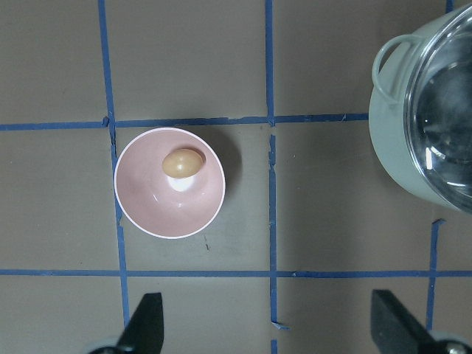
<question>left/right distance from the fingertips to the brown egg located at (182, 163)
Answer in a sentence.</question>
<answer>The horizontal offset in the image from the tool tip to the brown egg located at (182, 163) is 4 inches left.</answer>
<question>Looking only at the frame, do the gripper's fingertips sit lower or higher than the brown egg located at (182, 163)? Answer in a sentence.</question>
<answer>The gripper's fingertips are lower in the frame.</answer>
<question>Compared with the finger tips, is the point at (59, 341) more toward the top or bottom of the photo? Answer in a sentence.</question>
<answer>The point at (59, 341) is closer to the bottom edge than the finger tips.</answer>
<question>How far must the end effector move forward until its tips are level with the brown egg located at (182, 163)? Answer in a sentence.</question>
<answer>Counting only the direction the gripper points, the brown egg located at (182, 163) is ahead of the jaw tips by 13 inches.</answer>
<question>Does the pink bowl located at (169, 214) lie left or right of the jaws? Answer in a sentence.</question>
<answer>To center on the pink bowl located at (169, 214), the arm must translate left.</answer>
